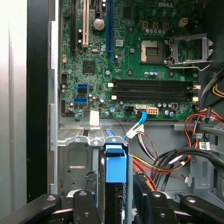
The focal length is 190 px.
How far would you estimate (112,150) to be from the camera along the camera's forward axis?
0.600 feet

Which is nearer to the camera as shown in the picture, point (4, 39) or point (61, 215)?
point (61, 215)

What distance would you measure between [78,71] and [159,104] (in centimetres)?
15.2

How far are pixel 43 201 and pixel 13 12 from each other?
1.145ft

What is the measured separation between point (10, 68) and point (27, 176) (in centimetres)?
23.8

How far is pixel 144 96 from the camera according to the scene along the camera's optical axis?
33.2 cm

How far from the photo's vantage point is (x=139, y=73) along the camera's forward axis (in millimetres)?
335

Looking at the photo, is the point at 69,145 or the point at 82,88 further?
the point at 69,145

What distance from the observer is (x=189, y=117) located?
1.071 feet

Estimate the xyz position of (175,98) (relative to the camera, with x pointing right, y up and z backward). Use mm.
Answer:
(112, 25, -337)

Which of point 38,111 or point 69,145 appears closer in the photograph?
point 38,111

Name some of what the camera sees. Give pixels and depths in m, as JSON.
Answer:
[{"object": "black case wall", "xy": [37, 93], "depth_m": 0.162}, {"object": "disk", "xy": [116, 165], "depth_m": 0.189}]

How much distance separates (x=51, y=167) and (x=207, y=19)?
1.158ft

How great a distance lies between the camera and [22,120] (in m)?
0.329

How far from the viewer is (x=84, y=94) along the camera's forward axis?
322 millimetres

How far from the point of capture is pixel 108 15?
32.4cm

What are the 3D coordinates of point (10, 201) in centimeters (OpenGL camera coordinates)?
(-19.0, -16.9, -33.1)

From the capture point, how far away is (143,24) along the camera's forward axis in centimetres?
32.6
